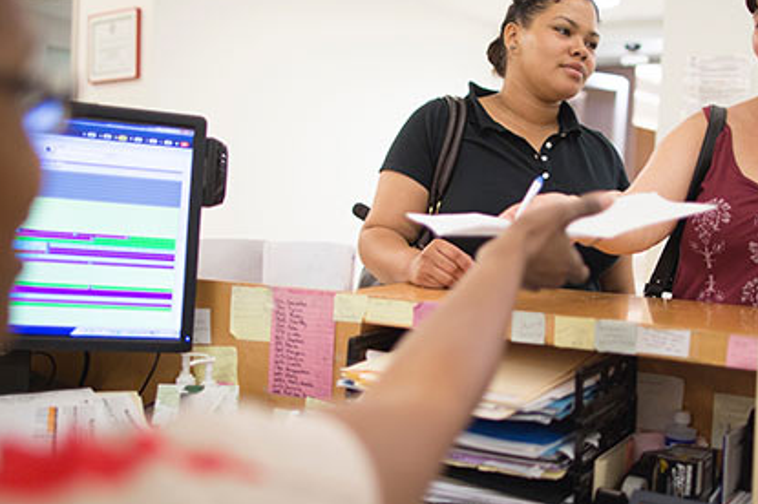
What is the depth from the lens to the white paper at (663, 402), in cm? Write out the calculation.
Edge pixels: (660, 374), (660, 432)
True size across the view ~ 8.2 cm
Size in pixels = 432 - 374 = 58 px
Focal length ~ 790 px
Depth = focal length * true size / size in pixels = 790 * 8.2 / 58 = 111.7 cm
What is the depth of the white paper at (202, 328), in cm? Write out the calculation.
Edge pixels: (203, 307), (203, 345)
True size across the view ~ 6.3 cm
Size in pixels = 345 - 307 = 38 px
Depth = focal length * true size / size in pixels = 790 * 6.3 / 38 = 131.0 cm
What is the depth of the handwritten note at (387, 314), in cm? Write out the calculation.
Edge pixels: (364, 310), (413, 315)
True size across the view ~ 6.6 cm
Size in pixels = sqrt((413 - 364)**2 + (315 - 310)**2) = 49 px
Depth = focal length * true size / size in pixels = 790 * 6.6 / 49 = 106.4 cm
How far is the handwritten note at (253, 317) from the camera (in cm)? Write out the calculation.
Edge pixels: (251, 285), (251, 342)
True size across the view ~ 9.3 cm
Size in pixels = 342 - 285 = 57 px
Depth = focal length * true size / size in pixels = 790 * 9.3 / 57 = 128.9 cm
